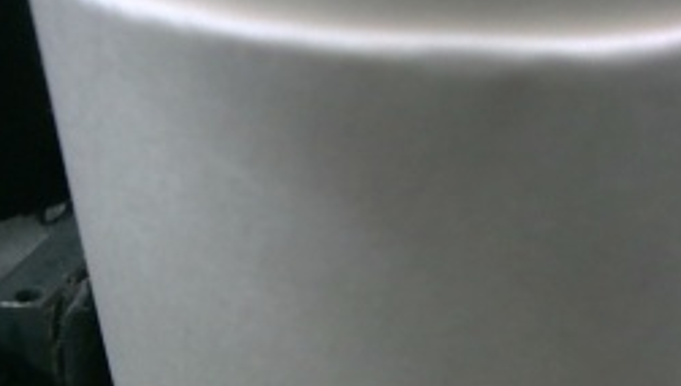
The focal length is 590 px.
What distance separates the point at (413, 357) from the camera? 4.7 cm
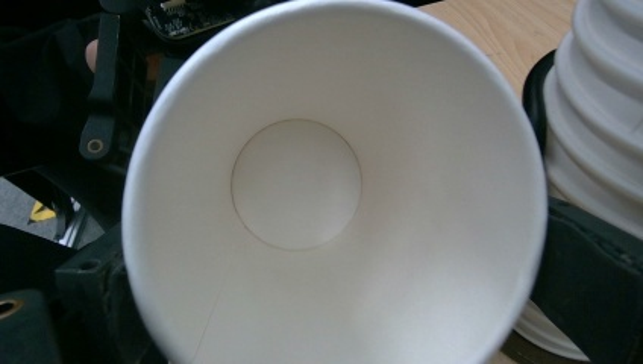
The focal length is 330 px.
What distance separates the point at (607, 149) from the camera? 8.6 cm
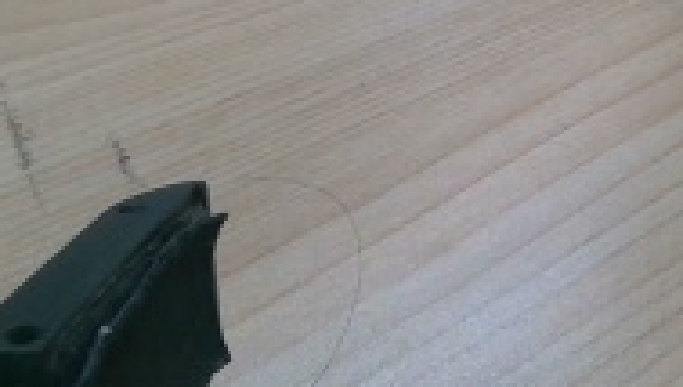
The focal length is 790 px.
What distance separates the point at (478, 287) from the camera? 17.7 cm
